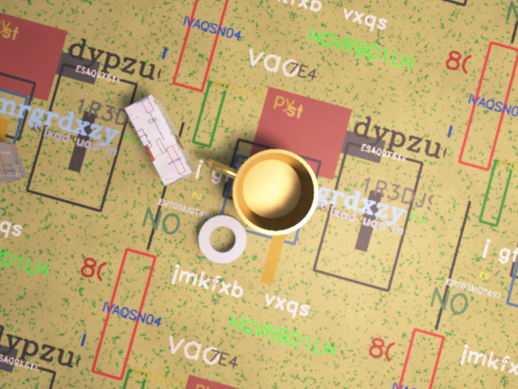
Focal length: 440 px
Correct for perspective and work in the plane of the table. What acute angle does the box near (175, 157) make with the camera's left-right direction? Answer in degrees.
62

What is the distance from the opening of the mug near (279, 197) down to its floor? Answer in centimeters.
7.6

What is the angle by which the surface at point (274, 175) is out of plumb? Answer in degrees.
90

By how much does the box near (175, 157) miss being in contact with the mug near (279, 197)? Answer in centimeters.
1.7

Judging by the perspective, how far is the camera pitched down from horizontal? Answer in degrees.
87

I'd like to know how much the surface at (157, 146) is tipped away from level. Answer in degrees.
0

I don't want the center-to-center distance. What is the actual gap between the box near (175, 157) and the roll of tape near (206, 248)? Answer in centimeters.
5.8

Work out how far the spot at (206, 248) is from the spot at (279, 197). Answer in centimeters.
10.8

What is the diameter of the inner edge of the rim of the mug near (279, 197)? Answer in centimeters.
8.4

